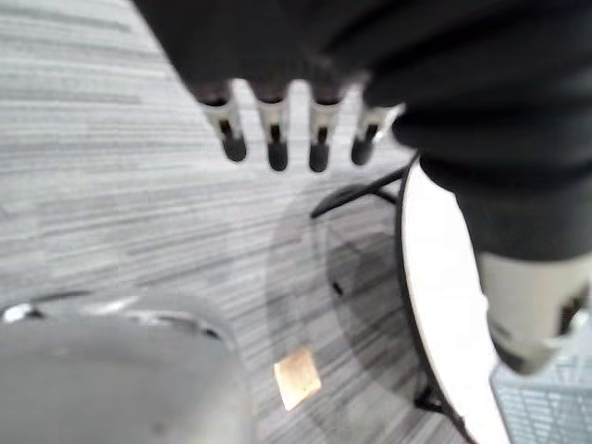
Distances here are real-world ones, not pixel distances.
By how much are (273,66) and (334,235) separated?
792mm

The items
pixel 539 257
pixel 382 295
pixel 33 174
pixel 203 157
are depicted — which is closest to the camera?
pixel 539 257

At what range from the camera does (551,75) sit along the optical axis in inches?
1.54

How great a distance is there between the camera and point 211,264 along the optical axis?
1.976 ft

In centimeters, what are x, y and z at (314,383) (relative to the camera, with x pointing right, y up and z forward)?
(2.4, -36.6, 67.0)

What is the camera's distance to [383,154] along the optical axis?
119.6cm

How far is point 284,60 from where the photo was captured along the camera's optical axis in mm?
69

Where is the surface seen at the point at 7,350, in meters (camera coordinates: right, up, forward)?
(-0.147, -0.059, 0.136)

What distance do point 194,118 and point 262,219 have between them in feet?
0.943

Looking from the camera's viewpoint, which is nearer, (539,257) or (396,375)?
(539,257)

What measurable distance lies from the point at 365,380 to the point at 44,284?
2.410ft

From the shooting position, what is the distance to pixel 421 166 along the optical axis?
7.2 centimetres

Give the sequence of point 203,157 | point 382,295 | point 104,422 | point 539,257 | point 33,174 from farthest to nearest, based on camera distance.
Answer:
point 382,295, point 203,157, point 33,174, point 104,422, point 539,257

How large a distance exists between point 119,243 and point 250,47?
550 millimetres

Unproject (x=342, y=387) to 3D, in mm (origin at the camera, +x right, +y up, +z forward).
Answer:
(99, -400, 716)

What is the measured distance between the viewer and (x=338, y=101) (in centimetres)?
12.0

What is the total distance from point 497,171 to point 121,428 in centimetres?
17.8

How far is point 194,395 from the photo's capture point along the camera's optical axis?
0.158 meters

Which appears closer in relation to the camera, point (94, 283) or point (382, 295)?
point (94, 283)

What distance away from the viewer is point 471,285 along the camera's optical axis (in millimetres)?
535

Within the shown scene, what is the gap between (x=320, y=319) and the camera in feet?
2.416

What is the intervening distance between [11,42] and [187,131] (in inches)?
12.56

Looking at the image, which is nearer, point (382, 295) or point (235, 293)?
point (235, 293)
